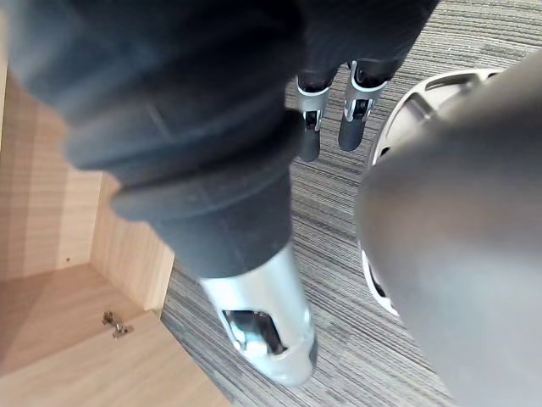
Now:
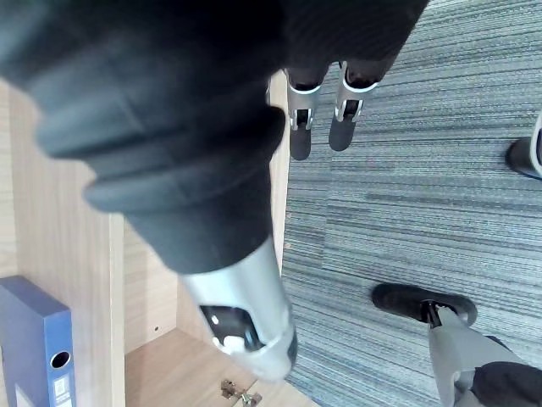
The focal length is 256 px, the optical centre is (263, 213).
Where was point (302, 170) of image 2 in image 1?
hidden
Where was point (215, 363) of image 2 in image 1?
[108, 297]
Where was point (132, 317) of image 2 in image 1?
[44, 245]
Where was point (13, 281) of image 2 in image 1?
out of view
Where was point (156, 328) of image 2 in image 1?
[67, 259]
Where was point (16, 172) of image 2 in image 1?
out of view
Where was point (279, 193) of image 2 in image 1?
hidden
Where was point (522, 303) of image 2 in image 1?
[323, 301]
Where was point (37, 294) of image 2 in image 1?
out of view
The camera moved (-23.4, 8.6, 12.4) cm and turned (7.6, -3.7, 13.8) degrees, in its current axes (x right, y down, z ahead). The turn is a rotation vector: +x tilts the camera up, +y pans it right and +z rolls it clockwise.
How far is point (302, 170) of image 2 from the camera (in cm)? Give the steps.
In image 1: hidden, so can't triangulate
Depth ≈ 67.7 cm
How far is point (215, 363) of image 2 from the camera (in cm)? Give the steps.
In image 1: (108, 297)
Lens distortion: small
Without the rotation = (108, 297) rotated by (-7.6, 3.7, -13.8) degrees = (150, 367)
Parallax in x = 150 - 215 = -65 px
Pixels from centre = 150 - 263 = -113 px
Depth = (focal length × move right - pixels from centre × move ahead) / parallax = (256 × (-23.4) - (-113) × 12.4) / (-65) = (-5990.4 - (-1401.2)) / (-65) = -4589.2 / (-65) = 70.6 cm
